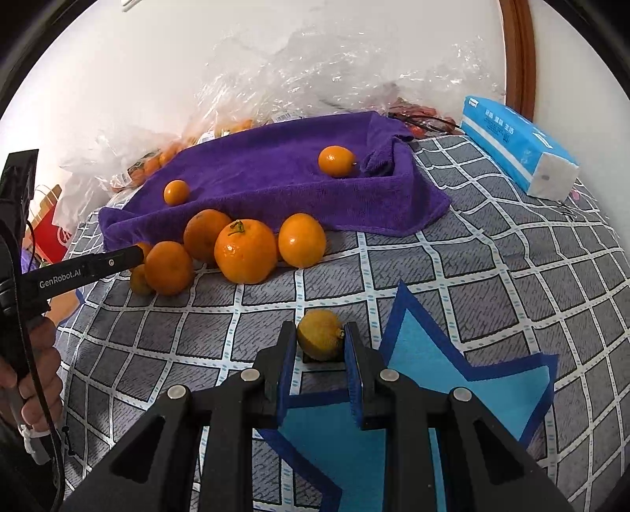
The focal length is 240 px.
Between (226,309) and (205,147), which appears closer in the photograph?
(226,309)

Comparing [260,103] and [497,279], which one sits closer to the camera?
[497,279]

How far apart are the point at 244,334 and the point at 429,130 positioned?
1.101 feet

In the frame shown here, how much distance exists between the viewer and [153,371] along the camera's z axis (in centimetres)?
12.1

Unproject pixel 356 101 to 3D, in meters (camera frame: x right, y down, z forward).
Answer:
(0.054, -0.245, 0.292)

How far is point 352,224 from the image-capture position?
17.2cm

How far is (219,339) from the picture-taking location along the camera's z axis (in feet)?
0.45

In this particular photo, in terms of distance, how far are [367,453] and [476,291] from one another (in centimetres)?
10.4

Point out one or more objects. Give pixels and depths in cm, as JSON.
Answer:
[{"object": "small yellowish citrus", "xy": [320, 334], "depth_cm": 10.8}]

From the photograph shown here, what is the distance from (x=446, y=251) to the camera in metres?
0.14

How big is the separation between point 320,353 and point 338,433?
0.129 feet

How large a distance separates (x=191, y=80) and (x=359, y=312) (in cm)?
56.8

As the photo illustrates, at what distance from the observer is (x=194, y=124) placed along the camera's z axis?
0.37 m

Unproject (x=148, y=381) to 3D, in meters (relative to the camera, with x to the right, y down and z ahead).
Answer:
(-0.110, 0.073, 0.115)

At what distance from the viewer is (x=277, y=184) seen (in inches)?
9.40

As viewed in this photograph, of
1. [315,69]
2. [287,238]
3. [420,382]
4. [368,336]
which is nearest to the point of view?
[420,382]

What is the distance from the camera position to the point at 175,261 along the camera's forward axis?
155mm

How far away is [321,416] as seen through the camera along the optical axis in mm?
96
